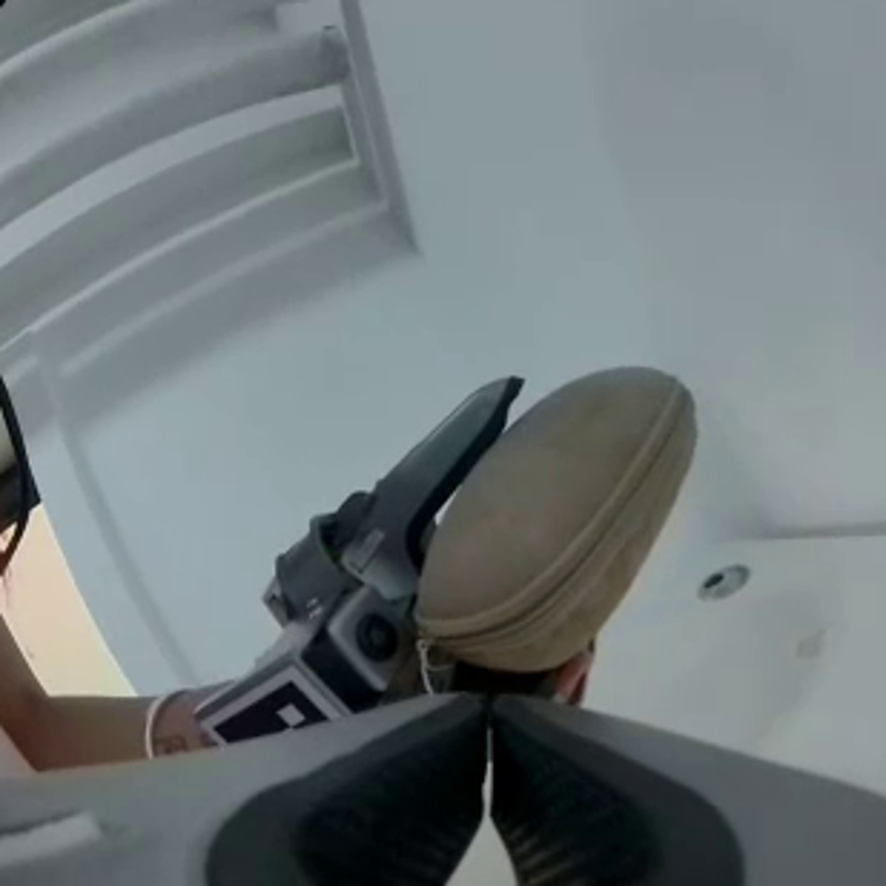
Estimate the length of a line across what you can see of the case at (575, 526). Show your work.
Real size ≈ 6.4 cm
Edge pixels: (477, 464), (639, 566)
Apparent size = √((639 − 477)² + (566 − 464)²) = 191 px
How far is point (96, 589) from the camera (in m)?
0.754
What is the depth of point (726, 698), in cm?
30.4
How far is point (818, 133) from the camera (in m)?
0.244
